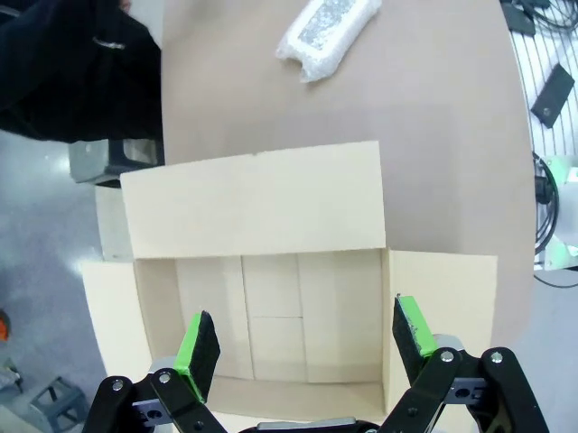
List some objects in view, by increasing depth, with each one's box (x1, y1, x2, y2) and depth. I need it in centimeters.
bubble wrapped package: [276, 0, 381, 82]; 39.6 cm
open cardboard box: [83, 143, 497, 431]; 49.5 cm
black cable: [533, 152, 560, 255]; 50.3 cm
gray plastic stool: [69, 140, 163, 188]; 114.8 cm
gray plastic stool: [30, 377, 89, 433]; 170.9 cm

